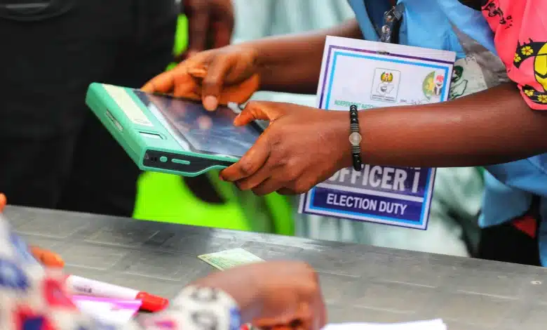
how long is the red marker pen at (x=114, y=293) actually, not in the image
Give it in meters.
Around 0.108 m, longest side.
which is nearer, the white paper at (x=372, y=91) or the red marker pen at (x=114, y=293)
The red marker pen is nearer the lens.
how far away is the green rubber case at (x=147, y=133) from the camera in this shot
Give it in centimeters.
That's 131.4 cm.
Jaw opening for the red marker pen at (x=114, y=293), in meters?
About 0.014 m.
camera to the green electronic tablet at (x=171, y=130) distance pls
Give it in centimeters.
About 135.3 cm from the camera.
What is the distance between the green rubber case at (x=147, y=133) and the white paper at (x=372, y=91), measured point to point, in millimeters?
305 mm or so.
